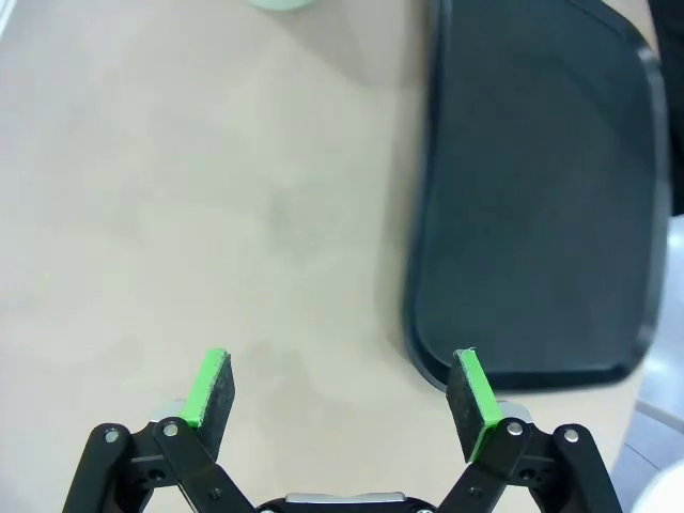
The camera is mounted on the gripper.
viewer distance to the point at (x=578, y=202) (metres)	0.254
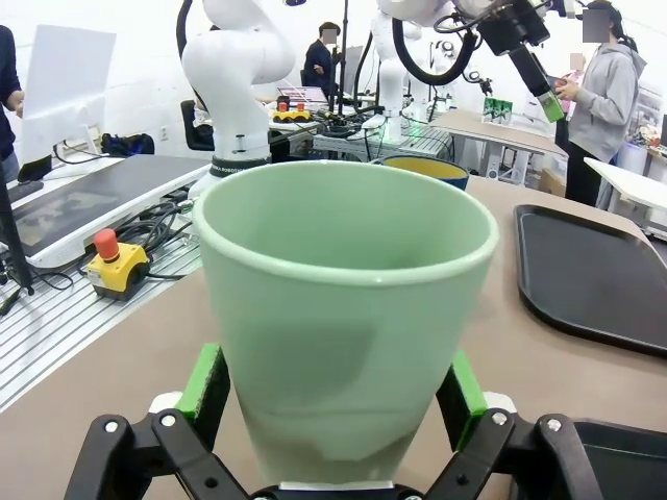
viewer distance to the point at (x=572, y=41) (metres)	2.755
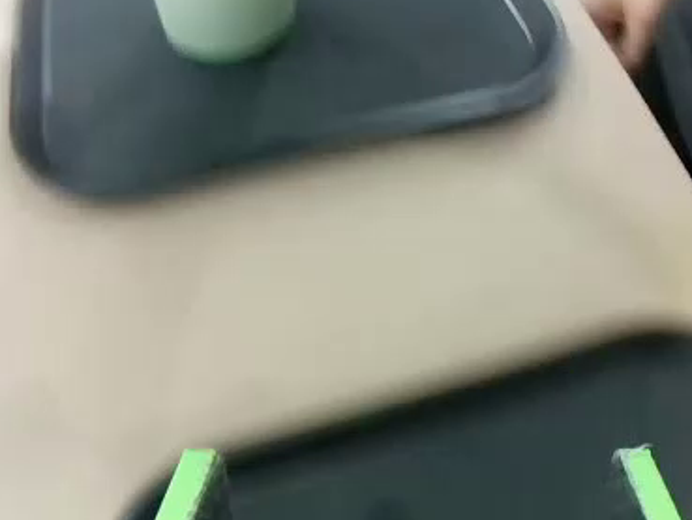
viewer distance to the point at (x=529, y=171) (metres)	0.285
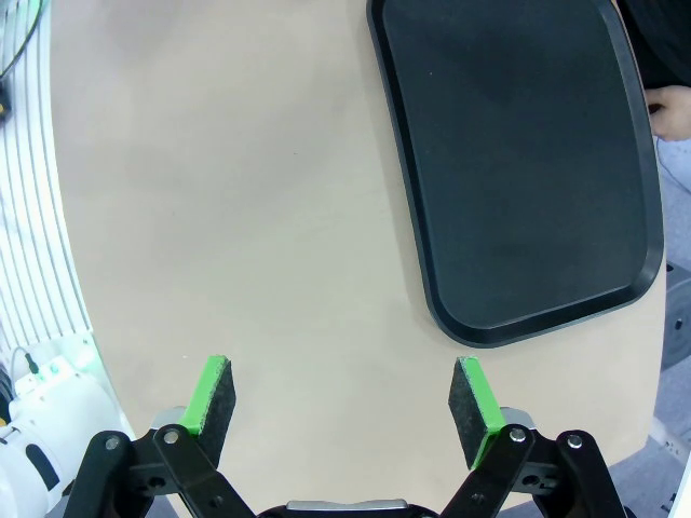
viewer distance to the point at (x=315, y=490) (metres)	0.363
